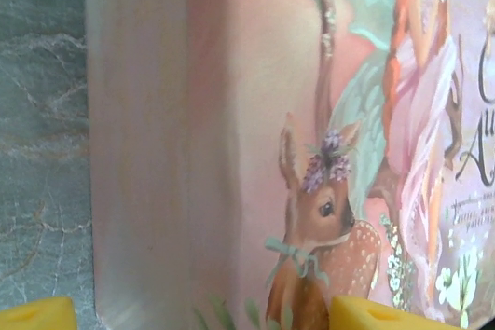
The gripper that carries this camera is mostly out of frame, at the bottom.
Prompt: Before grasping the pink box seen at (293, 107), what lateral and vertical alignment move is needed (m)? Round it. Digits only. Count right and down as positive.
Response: [+0.02, -0.05]

